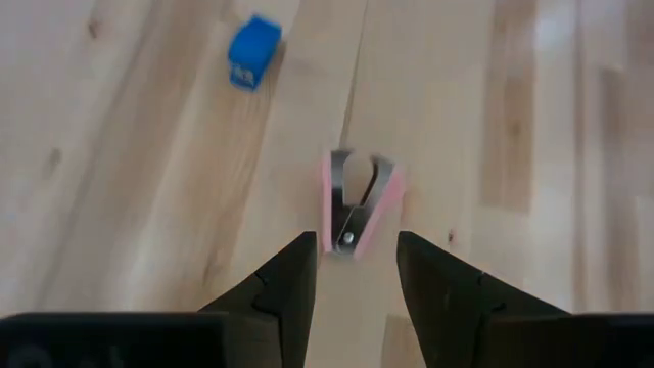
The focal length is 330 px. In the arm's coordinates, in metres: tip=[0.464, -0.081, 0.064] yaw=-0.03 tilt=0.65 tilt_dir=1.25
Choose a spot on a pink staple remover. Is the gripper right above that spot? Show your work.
Pink staple remover: at (348, 219)
Spot straight below the gripper: (319, 258)
Offset right in the picture ≈ 0.013 m
Offset up in the picture ≈ 0.018 m
Picture right, in the arm's axes = (cos(yaw), sin(yaw)) = (cos(-0.03), sin(-0.03)) = (1.000, -0.030)
Picture up, in the arm's axes = (-sin(yaw), cos(yaw)) = (0.030, 1.000)
Move = offset right × picture right + offset up × picture up = 0.013 × (1.000, -0.030) + 0.018 × (0.030, 1.000) = (0.014, 0.018) m
New position = tip + move = (0.464, -0.081) + (0.014, 0.018) = (0.478, -0.063) m
Length of the move = √(0.014² + 0.018²) = 0.023 m
Lined up (within 0.02 m)? 0.023 ≥ 0.02, so no
